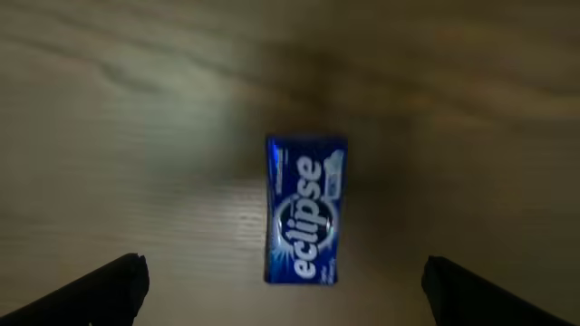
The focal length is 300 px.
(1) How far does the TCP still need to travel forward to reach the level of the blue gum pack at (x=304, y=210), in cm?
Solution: 4.4
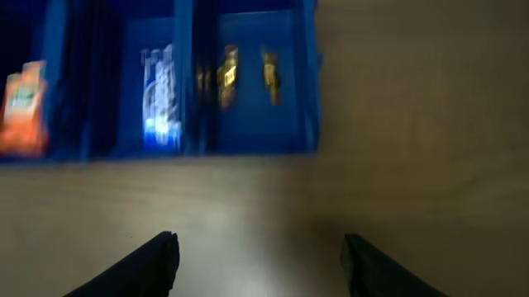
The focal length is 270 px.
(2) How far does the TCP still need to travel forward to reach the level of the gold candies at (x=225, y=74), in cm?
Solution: 20.6
